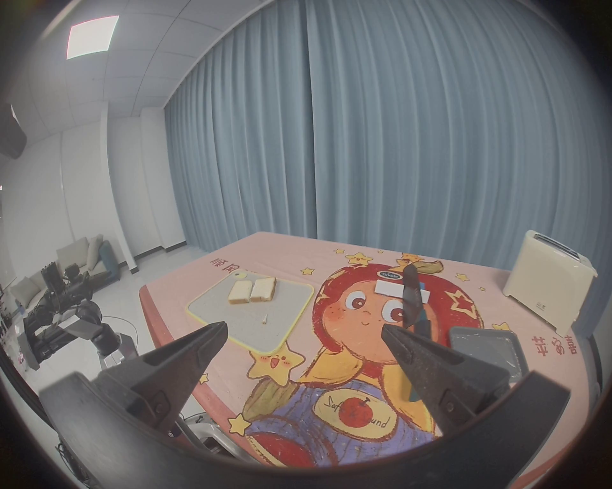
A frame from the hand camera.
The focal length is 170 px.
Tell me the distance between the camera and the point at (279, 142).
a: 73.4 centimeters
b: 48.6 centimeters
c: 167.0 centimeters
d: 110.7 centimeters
d
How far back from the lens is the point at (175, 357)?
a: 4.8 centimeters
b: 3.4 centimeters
a
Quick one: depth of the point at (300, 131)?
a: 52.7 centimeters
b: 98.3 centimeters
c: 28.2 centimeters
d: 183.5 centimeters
b
